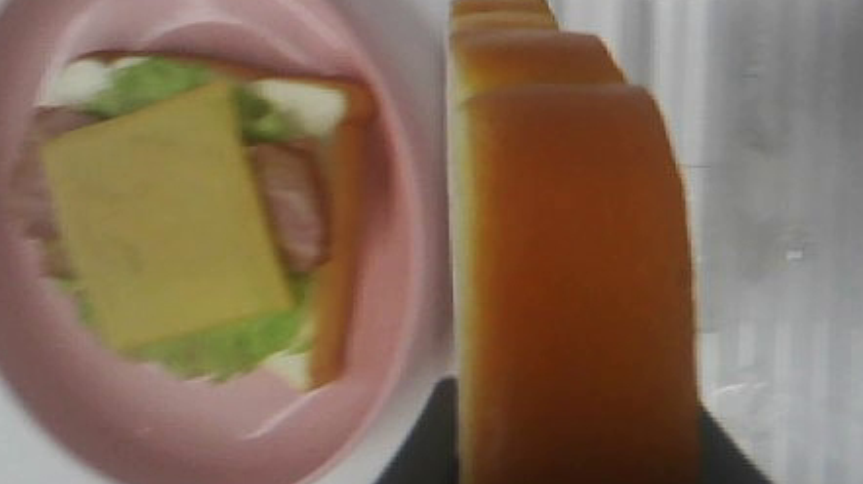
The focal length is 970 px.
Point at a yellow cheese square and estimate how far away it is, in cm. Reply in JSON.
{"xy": [155, 190], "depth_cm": 34.1}
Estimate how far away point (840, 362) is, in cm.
30.0
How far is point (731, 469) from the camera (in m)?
0.092
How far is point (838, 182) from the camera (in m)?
0.298
